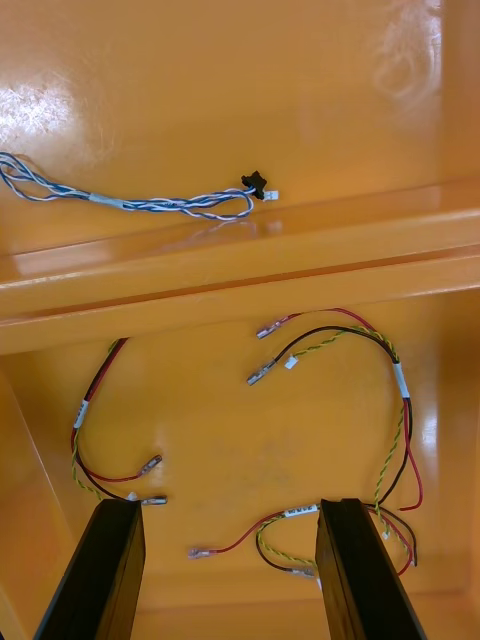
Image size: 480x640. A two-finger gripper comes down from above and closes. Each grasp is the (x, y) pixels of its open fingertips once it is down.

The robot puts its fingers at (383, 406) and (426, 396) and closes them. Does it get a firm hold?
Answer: Yes

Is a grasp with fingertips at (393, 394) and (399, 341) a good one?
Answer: No

